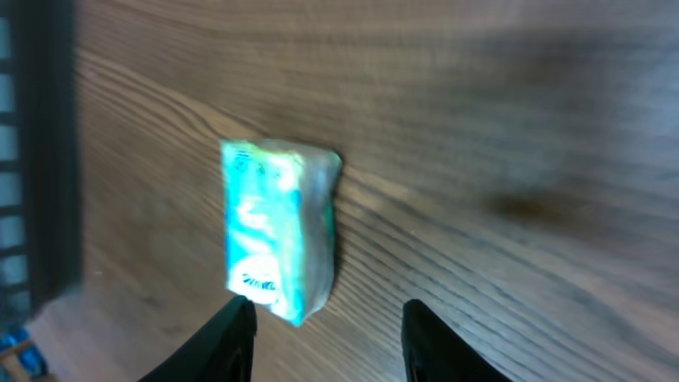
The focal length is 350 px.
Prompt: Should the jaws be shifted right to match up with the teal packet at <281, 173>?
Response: No

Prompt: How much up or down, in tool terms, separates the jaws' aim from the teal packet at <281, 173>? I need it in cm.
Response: Up by 2.1 cm

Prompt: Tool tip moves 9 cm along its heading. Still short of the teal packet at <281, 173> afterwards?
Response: No

